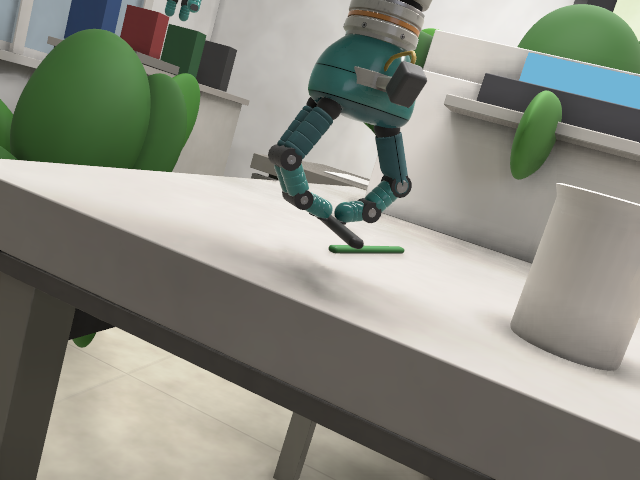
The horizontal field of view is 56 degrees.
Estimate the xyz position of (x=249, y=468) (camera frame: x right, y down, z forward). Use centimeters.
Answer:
(-20.2, 65.4, 170.7)

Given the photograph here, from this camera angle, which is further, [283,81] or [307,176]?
[283,81]

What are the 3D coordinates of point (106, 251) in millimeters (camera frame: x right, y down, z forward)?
(-169, 9, 472)

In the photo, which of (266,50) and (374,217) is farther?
(266,50)

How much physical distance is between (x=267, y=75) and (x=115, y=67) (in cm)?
281.9

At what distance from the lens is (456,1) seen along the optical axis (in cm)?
427.2

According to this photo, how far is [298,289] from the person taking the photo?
1.448 ft

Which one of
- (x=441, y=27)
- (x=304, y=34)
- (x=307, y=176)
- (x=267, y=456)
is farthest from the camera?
(x=304, y=34)

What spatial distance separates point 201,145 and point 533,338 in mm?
3691

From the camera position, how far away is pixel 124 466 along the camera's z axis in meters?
1.552

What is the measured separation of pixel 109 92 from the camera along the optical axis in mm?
2112

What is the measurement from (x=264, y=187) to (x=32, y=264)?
1.773 feet

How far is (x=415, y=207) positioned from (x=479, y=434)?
789mm

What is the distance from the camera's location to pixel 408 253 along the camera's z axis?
76.5 cm

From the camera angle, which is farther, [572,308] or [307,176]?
[307,176]

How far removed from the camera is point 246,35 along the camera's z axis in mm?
4890

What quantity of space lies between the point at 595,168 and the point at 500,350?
27.63 inches

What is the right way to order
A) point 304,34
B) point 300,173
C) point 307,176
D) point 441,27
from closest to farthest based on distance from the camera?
point 300,173
point 307,176
point 441,27
point 304,34

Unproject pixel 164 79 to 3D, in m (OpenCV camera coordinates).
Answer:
(-0.591, -0.610, 2.266)

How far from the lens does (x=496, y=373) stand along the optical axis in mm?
384

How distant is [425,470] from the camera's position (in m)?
0.388

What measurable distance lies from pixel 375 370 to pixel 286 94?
4582 millimetres

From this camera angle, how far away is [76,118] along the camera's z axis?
209.0 cm
